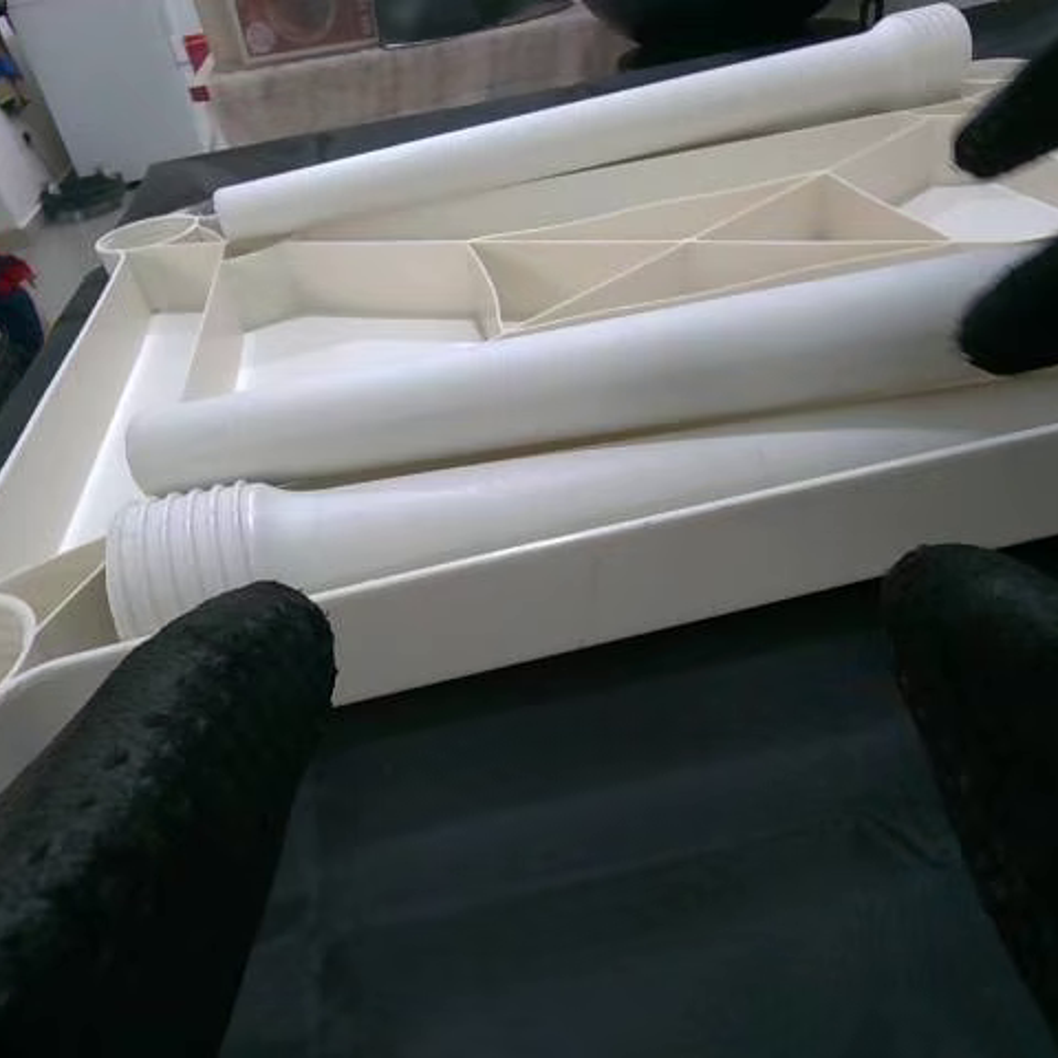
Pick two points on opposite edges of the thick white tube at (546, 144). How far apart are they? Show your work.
Physical size ≈ 37.8 cm
Opposite edges: (221, 221), (970, 45)
Apparent size = sqrt((970 - 221)^2 + (221 - 45)^2) = 769 px
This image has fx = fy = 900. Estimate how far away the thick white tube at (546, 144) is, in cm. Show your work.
Distance = focal length * physical size / apparent size = 900 * 37.8 / 769 = 44.2 cm
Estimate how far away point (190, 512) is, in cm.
20.6
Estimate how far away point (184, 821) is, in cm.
6.5
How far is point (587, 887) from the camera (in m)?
0.165
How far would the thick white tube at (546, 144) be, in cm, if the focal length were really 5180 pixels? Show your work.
Distance = focal length * physical size / apparent size = 5180 * 37.8 / 769 = 254.6 cm
